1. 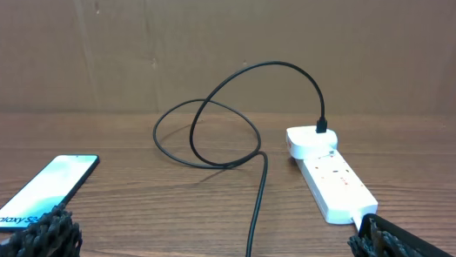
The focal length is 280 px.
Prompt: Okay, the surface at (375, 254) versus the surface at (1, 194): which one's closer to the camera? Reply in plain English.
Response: Looking at the surface at (375, 254) and the surface at (1, 194), the camera sits closer to the surface at (375, 254).

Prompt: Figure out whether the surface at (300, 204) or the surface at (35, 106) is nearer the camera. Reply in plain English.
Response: From the camera's viewpoint, the closer of the surface at (35, 106) and the surface at (300, 204) is the surface at (300, 204).

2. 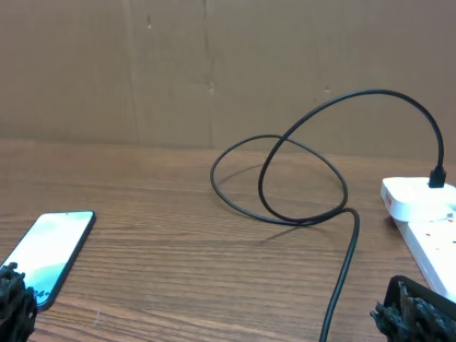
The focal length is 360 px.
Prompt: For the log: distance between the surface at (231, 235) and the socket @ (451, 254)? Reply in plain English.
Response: The actual distance between the surface at (231, 235) and the socket @ (451, 254) is close to 8.6 inches.

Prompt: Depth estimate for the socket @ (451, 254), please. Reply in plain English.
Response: The camera sees the socket @ (451, 254) at a depth of 13.4 inches.

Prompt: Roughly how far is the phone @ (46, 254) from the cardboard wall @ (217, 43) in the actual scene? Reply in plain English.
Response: Measured in 3D, the distance from the phone @ (46, 254) to the cardboard wall @ (217, 43) is 15.6 inches.

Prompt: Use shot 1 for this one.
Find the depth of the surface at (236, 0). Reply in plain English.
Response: Along the camera's viewing axis, the surface at (236, 0) is 20.9 inches out.

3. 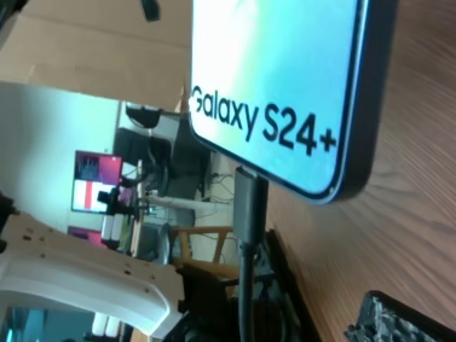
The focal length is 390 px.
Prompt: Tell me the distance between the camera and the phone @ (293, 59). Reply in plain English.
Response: Measured from the camera, the phone @ (293, 59) is 3.2 inches away.

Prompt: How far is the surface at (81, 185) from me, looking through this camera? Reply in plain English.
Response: The depth of the surface at (81, 185) is 120.7 inches.

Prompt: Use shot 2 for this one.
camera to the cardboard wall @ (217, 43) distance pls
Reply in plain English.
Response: The distance between the lens and the cardboard wall @ (217, 43) is 22.5 inches.

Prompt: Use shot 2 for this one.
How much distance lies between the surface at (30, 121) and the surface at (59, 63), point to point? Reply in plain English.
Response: A straight line from the surface at (30, 121) to the surface at (59, 63) would be 6.6 inches long.

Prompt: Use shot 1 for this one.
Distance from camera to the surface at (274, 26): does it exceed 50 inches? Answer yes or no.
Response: No.

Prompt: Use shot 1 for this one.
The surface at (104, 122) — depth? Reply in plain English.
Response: Measured from the camera, the surface at (104, 122) is 23.6 inches away.

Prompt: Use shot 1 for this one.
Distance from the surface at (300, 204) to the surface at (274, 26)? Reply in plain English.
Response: Straight-line distance, the surface at (274, 26) to the surface at (300, 204): 13.7 inches.

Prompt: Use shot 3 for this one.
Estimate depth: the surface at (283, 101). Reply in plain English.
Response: In camera coordinates, the surface at (283, 101) has a depth of 3.3 inches.

